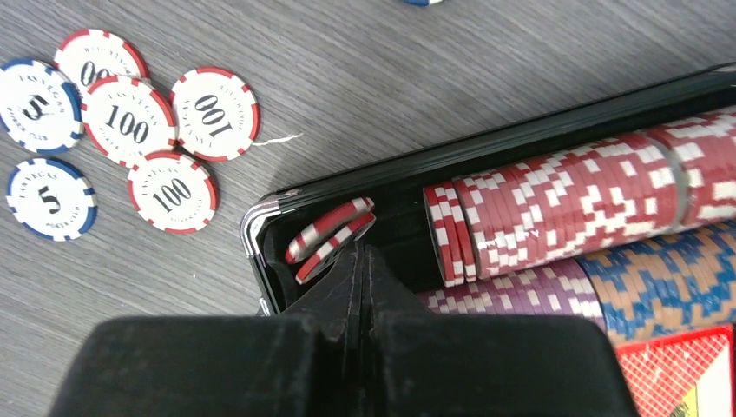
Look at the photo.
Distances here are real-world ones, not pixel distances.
The point at (198, 76) lies at a distance from the point at (639, 249) of about 0.191 meters.
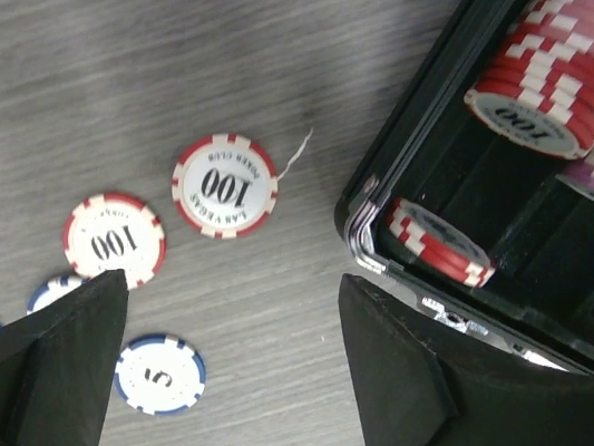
The point at (241, 110) lies at a distance from the point at (203, 131) of about 0.016 meters.
